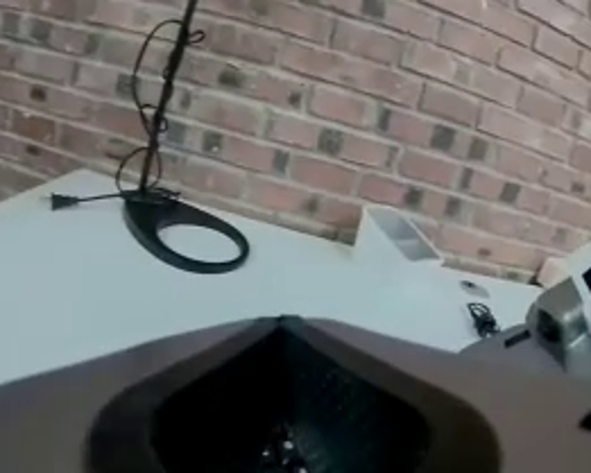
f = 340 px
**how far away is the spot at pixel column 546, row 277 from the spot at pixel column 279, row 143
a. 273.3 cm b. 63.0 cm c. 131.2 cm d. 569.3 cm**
b

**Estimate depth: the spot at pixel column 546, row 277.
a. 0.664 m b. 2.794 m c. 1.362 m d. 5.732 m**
a

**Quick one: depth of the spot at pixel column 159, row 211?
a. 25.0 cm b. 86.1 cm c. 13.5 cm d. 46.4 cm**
d

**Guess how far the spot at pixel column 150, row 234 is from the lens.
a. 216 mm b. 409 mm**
b

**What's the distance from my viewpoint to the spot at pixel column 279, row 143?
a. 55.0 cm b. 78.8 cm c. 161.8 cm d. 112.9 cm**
a

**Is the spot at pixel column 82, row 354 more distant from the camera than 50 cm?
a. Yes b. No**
b

